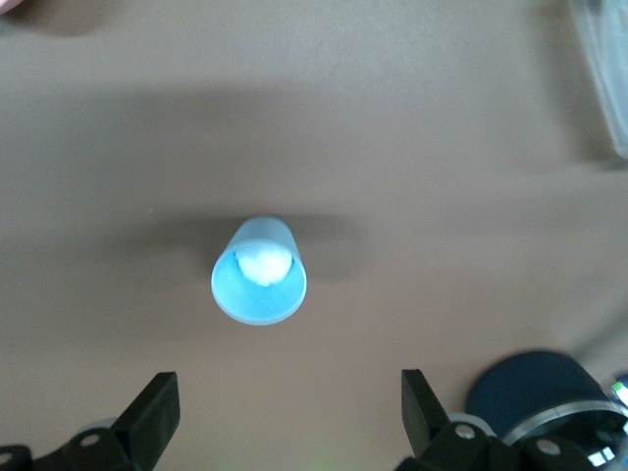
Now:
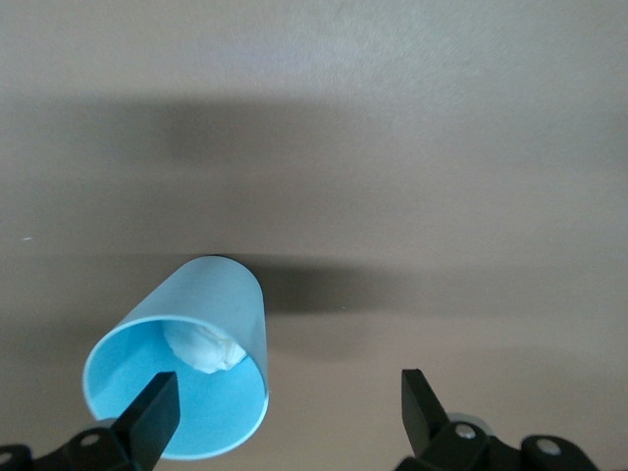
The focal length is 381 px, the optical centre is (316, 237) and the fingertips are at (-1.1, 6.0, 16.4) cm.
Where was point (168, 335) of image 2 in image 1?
[241, 263]
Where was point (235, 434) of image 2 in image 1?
[288, 304]
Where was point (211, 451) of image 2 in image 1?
[274, 315]
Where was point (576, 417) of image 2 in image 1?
[494, 315]
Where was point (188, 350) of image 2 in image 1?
[254, 269]
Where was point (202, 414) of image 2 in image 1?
[265, 301]
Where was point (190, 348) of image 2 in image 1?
[255, 267]
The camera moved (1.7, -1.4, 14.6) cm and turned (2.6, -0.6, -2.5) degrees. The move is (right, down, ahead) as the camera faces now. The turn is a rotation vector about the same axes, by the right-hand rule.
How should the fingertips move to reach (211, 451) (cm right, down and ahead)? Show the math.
In image 1: (274, 315)
Lens distortion: small
Without the rotation = (274, 315) rotated by (-2.6, 0.6, 2.5) degrees = (274, 331)
Shift in y = 331 - 451 = -120 px
Pixels from centre = 331 - 237 = 94 px
Depth = (focal length × move down - pixels from centre × move ahead) / shift = (381 × (-1.4) - 94 × 14.6) / (-120) = (-533.4 - 1372.4) / (-120) = -1905.8 / (-120) = 15.9 cm
Right of the camera = (x - centre x) × depth / focal length = (211 - 316) × 15.9 / 381 = -4.4 cm
Down from the camera = (y - centre y) × depth / focal length = (451 - 237) × 15.9 / 381 = 8.9 cm
From the fingertips = (right, down, depth) - fingertips = (-4.4, 8.9, 15.9) - (-1.1, 6.0, 16.4) = (-3.3, 2.9, -0.5) cm
Would closing now pinch that exact spot? no
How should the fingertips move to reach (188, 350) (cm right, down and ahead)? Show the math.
In image 1: (254, 269)
Lens distortion: small
Without the rotation = (254, 269) rotated by (-2.6, 0.6, 2.5) degrees = (256, 284)
Shift in x = 256 - 188 = 68 px
Pixels from centre = 256 - 316 = -60 px
Depth = (focal length × move right - pixels from centre × move ahead) / shift = (381 × 1.7 - (-60) × 14.6) / 68 = (647.7 - (-876)) / 68 = 1523.7 / 68 = 22.4 cm
Right of the camera = (x - centre x) × depth / focal length = (188 - 316) × 22.4 / 381 = -7.5 cm
Down from the camera = (y - centre y) × depth / focal length = (350 - 237) × 22.4 / 381 = 6.6 cm
From the fingertips = (right, down, depth) - fingertips = (-7.5, 6.6, 22.4) - (-1.1, 6.0, 16.4) = (-6.4, 0.6, 6.0) cm
Would closing now pinch that exact spot? no
